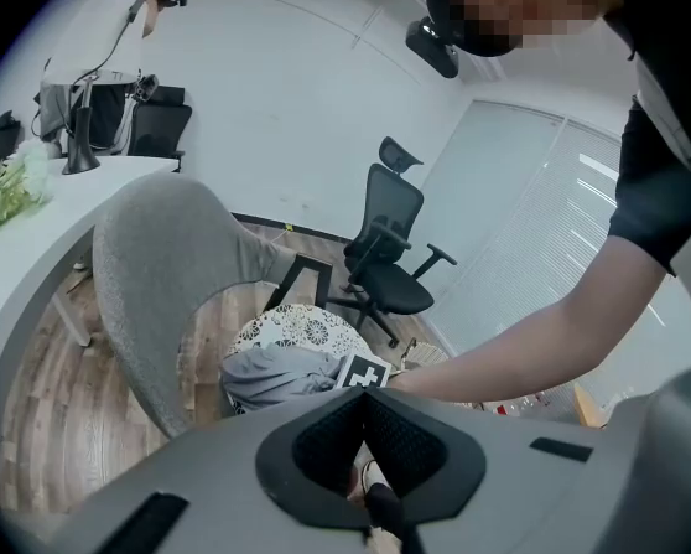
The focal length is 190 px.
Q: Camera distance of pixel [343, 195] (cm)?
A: About 210.3cm.
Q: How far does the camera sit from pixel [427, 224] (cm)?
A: About 195.2cm.
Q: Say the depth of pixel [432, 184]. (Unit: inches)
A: About 76.3in.
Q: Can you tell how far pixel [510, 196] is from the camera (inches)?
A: About 47.0in.
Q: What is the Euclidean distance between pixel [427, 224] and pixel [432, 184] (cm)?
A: About 51.0cm.
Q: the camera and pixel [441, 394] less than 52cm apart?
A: Yes.
